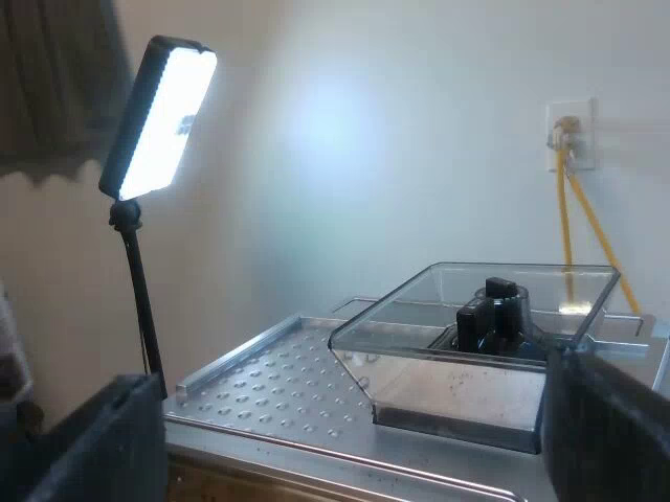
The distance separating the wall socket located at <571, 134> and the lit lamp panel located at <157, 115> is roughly 66.8cm.
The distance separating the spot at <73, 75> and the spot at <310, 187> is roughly 71.8cm.
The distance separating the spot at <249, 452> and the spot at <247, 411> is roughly 4.3cm.
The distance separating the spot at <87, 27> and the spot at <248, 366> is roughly 139.7cm.
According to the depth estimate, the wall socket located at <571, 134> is 108.2cm from the camera.
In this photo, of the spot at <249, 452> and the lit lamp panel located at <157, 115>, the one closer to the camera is the spot at <249, 452>.
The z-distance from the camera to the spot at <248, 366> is 45.7cm.
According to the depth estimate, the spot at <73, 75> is 160.3cm from the camera.
